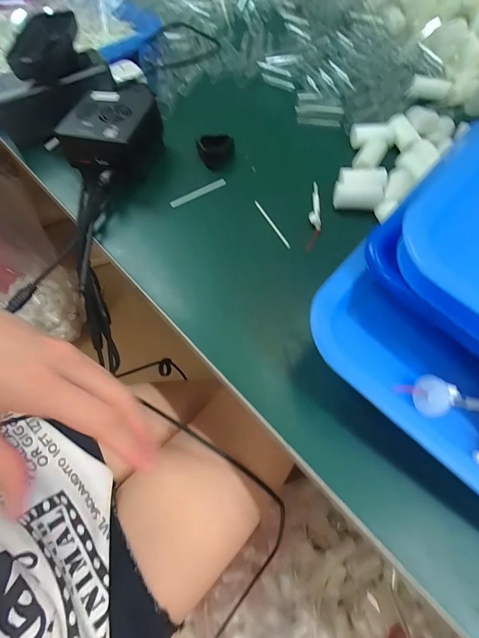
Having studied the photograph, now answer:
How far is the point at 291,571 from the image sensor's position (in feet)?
1.624

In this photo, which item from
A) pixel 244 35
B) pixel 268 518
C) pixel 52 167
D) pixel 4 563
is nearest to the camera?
pixel 4 563

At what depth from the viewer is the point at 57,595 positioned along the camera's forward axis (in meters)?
0.259

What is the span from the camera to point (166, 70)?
396mm

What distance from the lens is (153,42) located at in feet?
1.466

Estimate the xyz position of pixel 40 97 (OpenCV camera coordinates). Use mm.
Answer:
(-208, -231, 338)

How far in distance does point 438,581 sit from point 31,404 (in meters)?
0.275

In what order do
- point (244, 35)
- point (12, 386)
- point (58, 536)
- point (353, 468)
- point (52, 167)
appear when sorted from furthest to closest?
point (244, 35)
point (52, 167)
point (58, 536)
point (353, 468)
point (12, 386)

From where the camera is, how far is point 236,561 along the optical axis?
0.539 m

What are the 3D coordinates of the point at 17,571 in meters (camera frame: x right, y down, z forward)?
(-0.174, 0.198, 0.254)

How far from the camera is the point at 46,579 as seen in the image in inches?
10.23

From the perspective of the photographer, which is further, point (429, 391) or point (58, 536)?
point (58, 536)

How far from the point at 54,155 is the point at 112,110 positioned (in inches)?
3.87

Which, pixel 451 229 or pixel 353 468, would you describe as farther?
pixel 353 468

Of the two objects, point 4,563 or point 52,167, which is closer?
point 4,563

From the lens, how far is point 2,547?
256 millimetres

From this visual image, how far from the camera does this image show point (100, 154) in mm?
301

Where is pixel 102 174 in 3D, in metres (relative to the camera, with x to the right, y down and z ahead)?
(-0.132, -0.139, 0.312)

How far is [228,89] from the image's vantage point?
1.304ft

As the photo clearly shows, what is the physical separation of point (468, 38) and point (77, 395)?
54.8 centimetres

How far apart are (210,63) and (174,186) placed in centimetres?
21.4

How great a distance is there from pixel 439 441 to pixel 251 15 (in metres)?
0.679

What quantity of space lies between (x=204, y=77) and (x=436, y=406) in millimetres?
461
